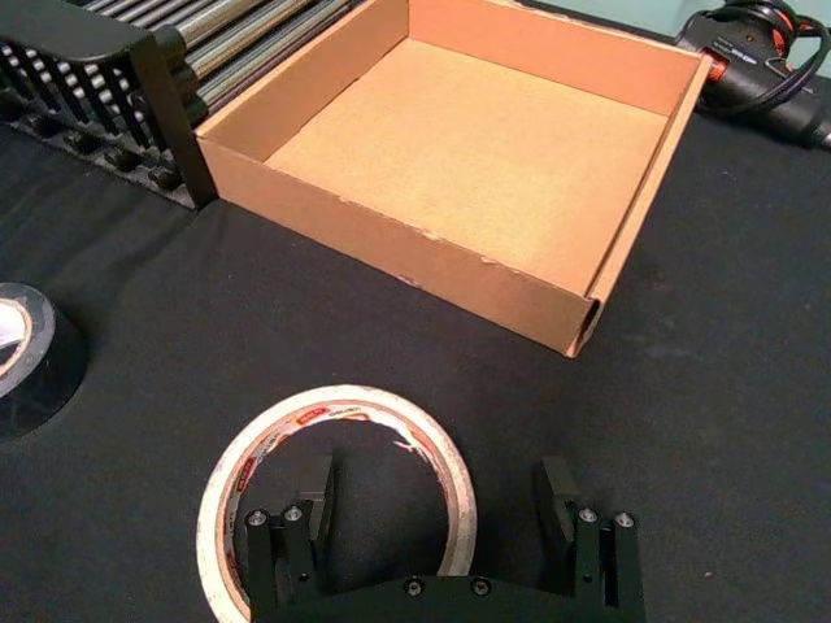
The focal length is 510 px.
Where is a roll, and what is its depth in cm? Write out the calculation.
Pixel: (42, 344)
Endpoints: (42, 293), (42, 423)
Apparent span = 423 - 293 = 130 px
Physical span ~ 5.1 cm
Distance from the camera = focal length * physical span / apparent span = 510 * 5.1 / 130 = 20.0 cm
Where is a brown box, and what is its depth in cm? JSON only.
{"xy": [477, 148], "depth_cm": 29.2}
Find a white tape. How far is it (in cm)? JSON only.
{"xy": [335, 403], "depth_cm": 19.7}
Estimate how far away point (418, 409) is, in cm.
19.3
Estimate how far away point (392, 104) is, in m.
0.316
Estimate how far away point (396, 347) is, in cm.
21.7
